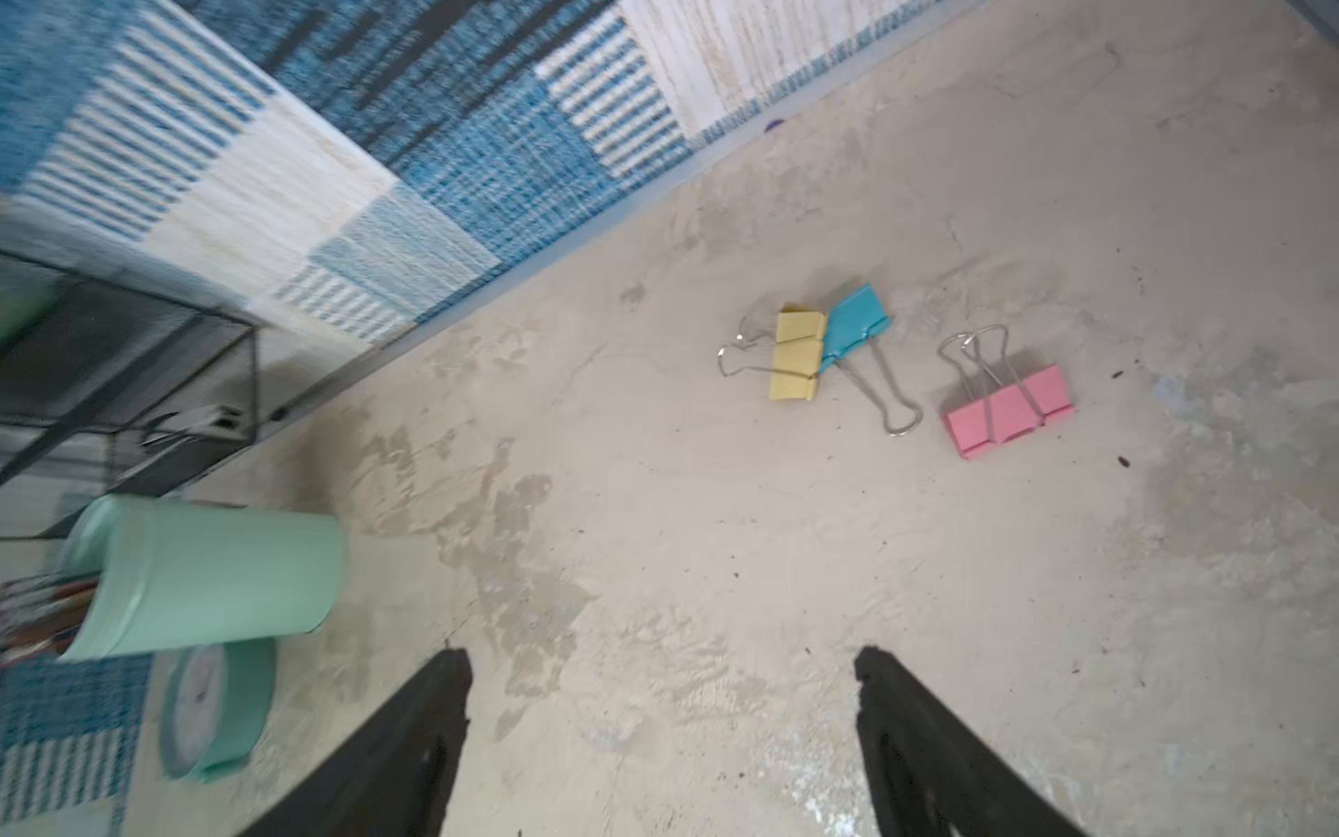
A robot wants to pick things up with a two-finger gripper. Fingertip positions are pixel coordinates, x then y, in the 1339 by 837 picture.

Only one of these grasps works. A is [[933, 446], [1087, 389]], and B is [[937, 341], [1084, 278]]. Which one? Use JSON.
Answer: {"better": "A", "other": "misses"}

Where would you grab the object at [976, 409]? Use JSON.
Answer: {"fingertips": [[922, 451], [1092, 374]]}

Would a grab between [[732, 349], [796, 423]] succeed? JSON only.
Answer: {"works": false, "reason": "slips"}

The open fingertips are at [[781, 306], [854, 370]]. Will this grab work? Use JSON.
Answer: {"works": true}

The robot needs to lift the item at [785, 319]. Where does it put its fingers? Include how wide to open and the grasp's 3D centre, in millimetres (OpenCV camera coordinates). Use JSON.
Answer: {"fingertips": [[782, 304], [850, 379]], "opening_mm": 63, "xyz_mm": [91, -41, 281]}

